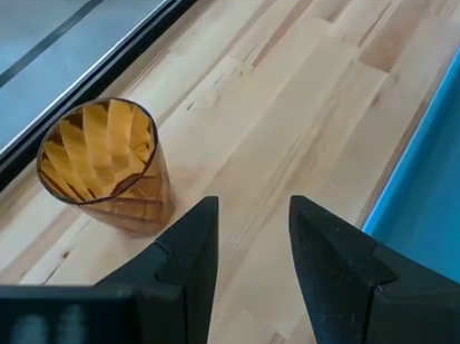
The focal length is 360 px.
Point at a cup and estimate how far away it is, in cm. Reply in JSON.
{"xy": [103, 172], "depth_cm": 33.6}
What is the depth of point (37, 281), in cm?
33.1
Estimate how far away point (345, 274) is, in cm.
6.8
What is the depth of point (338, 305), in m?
0.072
